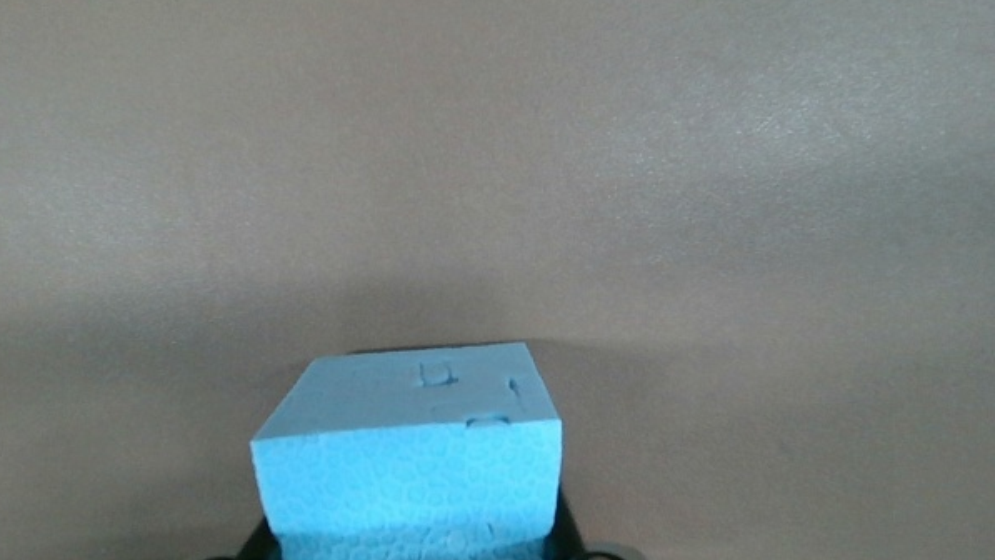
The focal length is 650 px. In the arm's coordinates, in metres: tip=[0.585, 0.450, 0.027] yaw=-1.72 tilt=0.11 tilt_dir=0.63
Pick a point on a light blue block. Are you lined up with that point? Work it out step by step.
Light blue block: pixel (412, 495)
Going straight down, the gripper lands at: (423, 507)
Gap right in the image ~ 0.003 m
Gap up in the image ~ 0.019 m
Image right, in the arm's axes = (cos(yaw), sin(yaw)) = (cos(-1.72), sin(-1.72)) = (-0.149, -0.989)
Image up, in the arm's axes = (-sin(yaw), cos(yaw)) = (0.989, -0.149)
Move = gap right * image right + gap up * image up = 0.003 * (-0.149, -0.989) + 0.019 * (0.989, -0.149) = (0.018, -0.006) m
New position = tip + move = (0.585, 0.450) + (0.018, -0.006) = (0.603, 0.444) m
Length of the move = sqrt(0.018**2 + (-0.006)**2) = 0.019 m
Lined up (within 0.02 m)? 0.019 < 0.02, so yes
